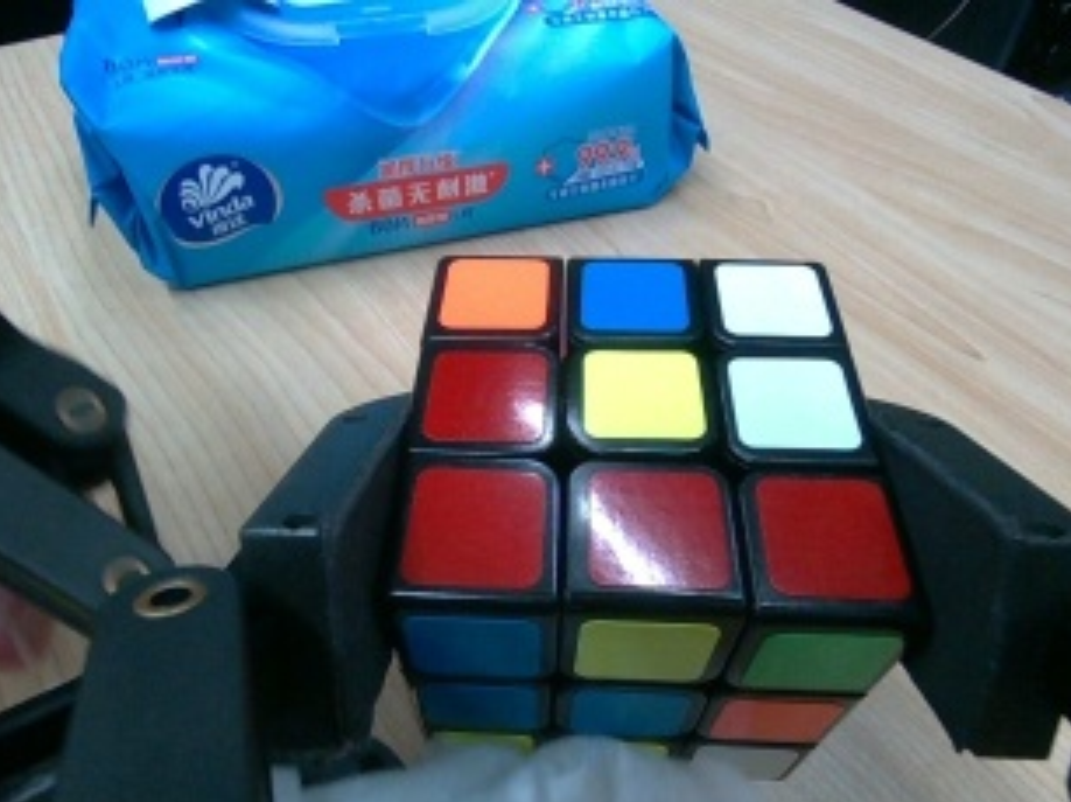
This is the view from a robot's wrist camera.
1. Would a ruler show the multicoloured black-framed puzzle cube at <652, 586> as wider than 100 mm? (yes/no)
No
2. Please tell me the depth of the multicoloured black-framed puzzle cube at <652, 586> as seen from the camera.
Approx. 0.070 m
